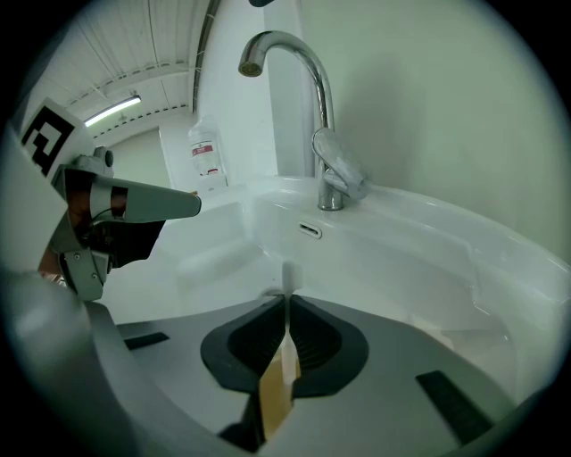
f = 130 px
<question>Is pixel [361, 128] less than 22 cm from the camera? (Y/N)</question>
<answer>N</answer>
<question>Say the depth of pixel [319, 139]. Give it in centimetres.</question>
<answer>18.3 cm or so.</answer>
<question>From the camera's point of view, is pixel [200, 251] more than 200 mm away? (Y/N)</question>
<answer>Y</answer>
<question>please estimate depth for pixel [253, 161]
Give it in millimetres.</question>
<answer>Depth: 552 mm.</answer>
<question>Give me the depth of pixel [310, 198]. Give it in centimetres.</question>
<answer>Looks like 30.1 cm.</answer>
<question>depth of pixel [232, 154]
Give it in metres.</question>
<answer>Its depth is about 0.805 m.</answer>
